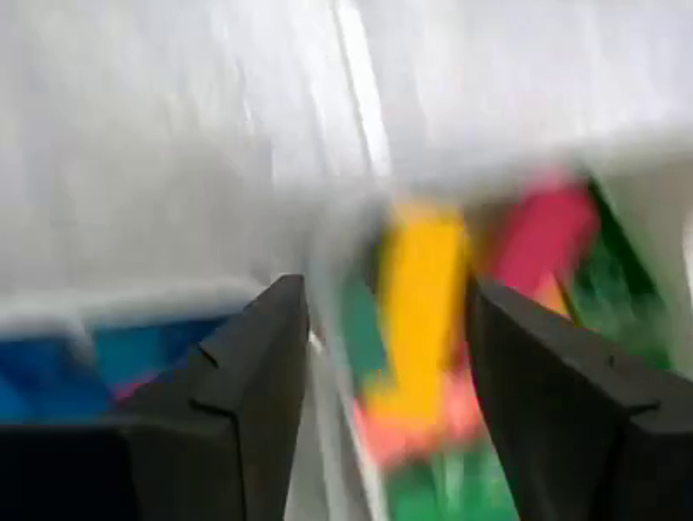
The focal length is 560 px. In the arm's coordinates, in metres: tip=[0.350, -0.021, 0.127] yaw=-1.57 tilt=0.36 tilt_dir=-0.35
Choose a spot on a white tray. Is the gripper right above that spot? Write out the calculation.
White tray: at (669, 176)
Spot straight below the gripper: (312, 249)
Error right in the picture ≈ 0.119 m
Error up in the picture ≈ 0.029 m
Picture right, in the arm's axes = (cos(yaw), sin(yaw)) = (cos(-1.57), sin(-1.57)) = (0.001, -1.000)
Picture up, in the arm's axes = (-sin(yaw), cos(yaw)) = (1.000, 0.001)
Move = error right × picture right + error up × picture up = 0.119 × (0.001, -1.000) + 0.029 × (1.000, 0.001) = (0.029, -0.119) m
New position = tip + move = (0.350, -0.021) + (0.029, -0.119) = (0.379, -0.140) m
Distance to move = √(0.029² + (-0.119)²) = 0.122 m
Lined up (within 0.02 m)? 0.122 ≥ 0.02, so no
